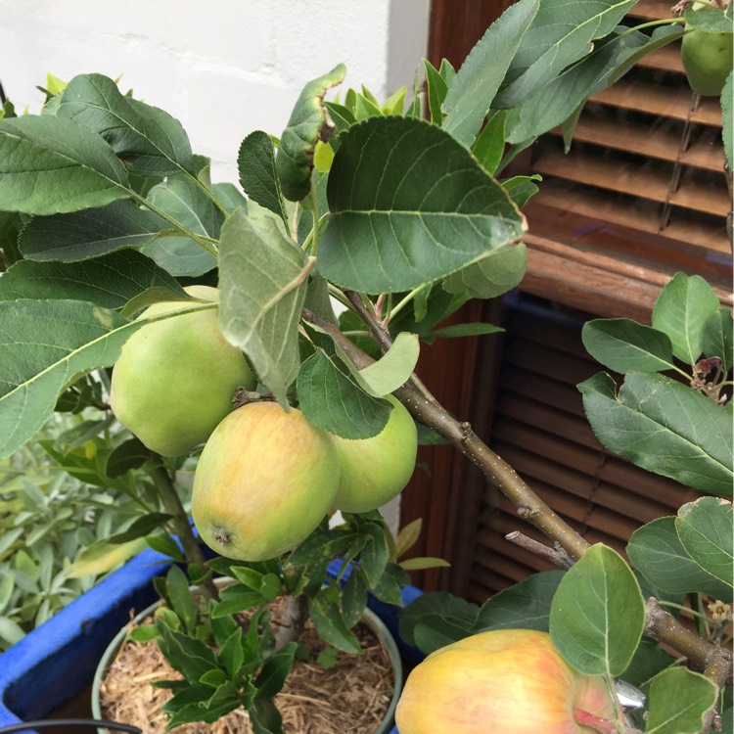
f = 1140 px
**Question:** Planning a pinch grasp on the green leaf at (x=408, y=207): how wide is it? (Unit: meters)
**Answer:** 0.062 meters.

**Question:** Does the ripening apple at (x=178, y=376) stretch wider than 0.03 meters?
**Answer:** Yes.

